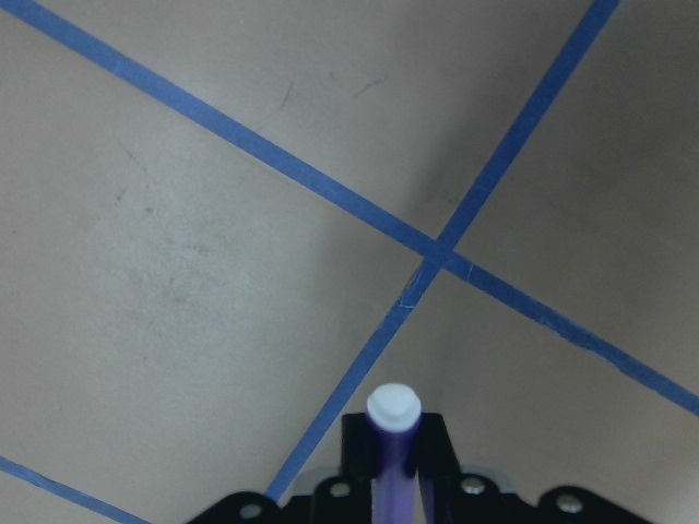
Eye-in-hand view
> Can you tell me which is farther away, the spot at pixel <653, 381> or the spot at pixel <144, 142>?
the spot at pixel <653, 381>
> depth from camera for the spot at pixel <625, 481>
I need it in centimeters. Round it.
around 30 centimeters
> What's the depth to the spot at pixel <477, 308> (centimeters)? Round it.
around 26 centimeters
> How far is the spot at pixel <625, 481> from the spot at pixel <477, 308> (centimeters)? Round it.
around 15 centimeters
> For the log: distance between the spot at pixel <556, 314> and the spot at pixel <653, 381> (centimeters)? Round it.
around 7 centimeters
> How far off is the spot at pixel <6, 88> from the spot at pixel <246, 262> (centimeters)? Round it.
around 13 centimeters
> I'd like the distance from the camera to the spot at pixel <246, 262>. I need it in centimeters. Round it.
around 26 centimeters
